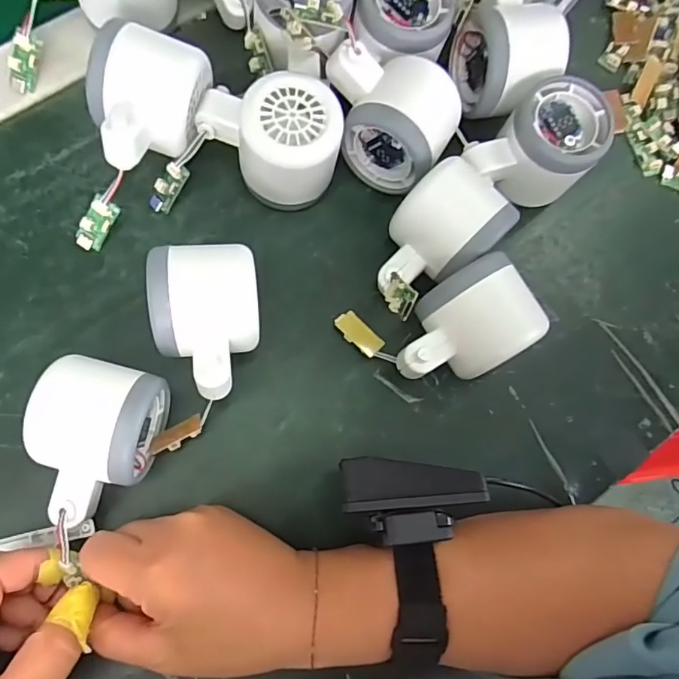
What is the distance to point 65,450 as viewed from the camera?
24.0cm

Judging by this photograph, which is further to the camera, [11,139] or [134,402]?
[11,139]

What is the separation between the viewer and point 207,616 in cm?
20.8

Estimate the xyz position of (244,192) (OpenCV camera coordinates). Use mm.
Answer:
(-62, -91, 334)

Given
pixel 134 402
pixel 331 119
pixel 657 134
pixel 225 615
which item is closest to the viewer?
pixel 225 615

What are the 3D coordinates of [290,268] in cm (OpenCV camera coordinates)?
(-3.2, -4.3, 32.5)

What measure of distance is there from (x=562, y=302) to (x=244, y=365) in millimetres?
214

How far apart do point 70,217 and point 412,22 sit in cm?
23.5

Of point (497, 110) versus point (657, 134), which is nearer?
point (497, 110)

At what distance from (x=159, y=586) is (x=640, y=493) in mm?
1161

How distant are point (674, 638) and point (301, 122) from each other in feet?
1.011

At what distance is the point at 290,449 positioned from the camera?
0.967 feet

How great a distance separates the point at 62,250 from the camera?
1.000ft

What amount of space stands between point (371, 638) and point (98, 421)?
170mm

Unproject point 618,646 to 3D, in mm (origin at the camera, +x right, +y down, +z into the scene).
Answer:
(121, 135, 213)

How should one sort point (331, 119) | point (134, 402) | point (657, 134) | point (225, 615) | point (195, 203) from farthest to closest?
1. point (657, 134)
2. point (195, 203)
3. point (331, 119)
4. point (134, 402)
5. point (225, 615)

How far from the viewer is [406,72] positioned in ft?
1.030

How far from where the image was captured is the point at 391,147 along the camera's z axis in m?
0.316

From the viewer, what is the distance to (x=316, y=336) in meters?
0.316

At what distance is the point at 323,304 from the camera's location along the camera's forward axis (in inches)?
12.71

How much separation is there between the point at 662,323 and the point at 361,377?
20.9 centimetres

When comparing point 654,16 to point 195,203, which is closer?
point 195,203

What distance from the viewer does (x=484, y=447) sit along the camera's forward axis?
1.025 ft
